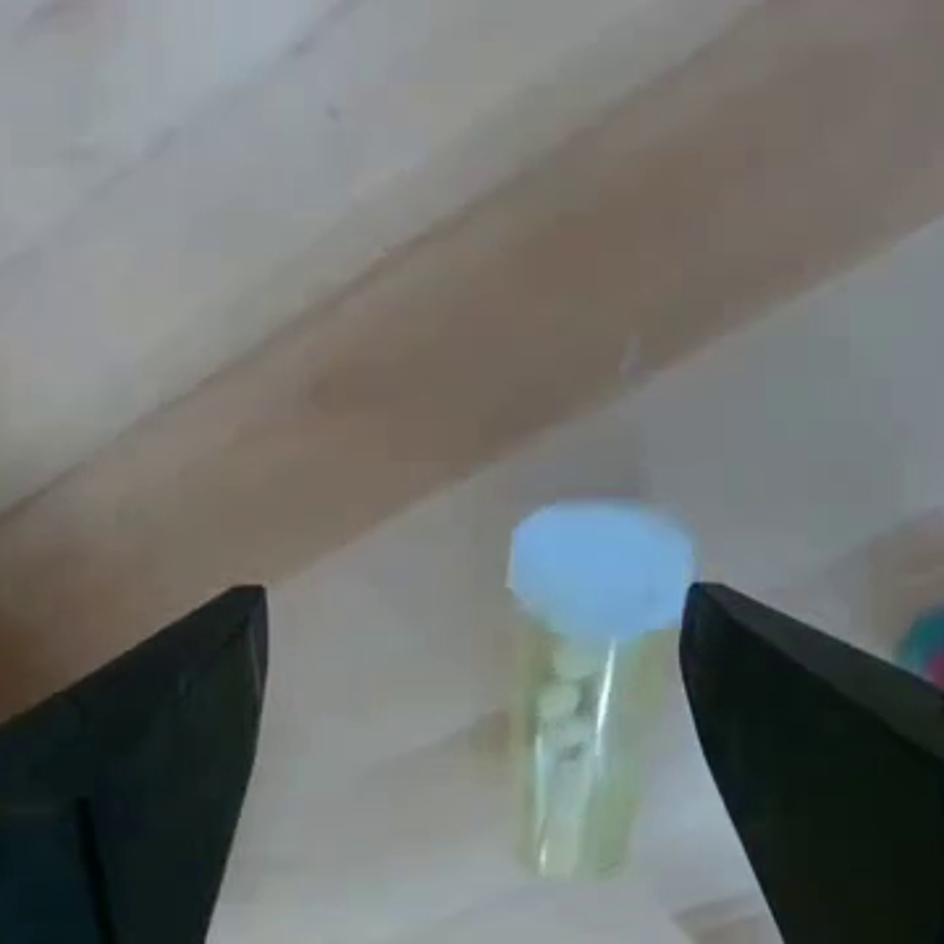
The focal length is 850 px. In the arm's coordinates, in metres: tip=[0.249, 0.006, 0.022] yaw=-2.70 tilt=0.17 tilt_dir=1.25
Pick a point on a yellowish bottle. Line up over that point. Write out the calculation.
Yellowish bottle: at (601, 554)
Where the gripper would land: (493, 484)
Gap right in the picture ≈ 0.017 m
Gap up in the picture ≈ -0.006 m
Picture right, in the arm's axes = (cos(yaw), sin(yaw)) = (cos(-2.70), sin(-2.70)) = (-0.904, -0.427)
Picture up, in the arm's axes = (-sin(yaw), cos(yaw)) = (0.427, -0.904)
Move = gap right · picture right + gap up · picture up = 0.017 · (-0.904, -0.427) + (-0.006) · (0.427, -0.904) = (-0.018, -0.002) m
Target = tip + move = (0.249, 0.006) + (-0.018, -0.002) = (0.231, 0.004) m
Distance to move = √((-0.018)² + (-0.002)²) = 0.018 m
Lined up before moving (within 0.02 m)? 0.018 < 0.02, so yes
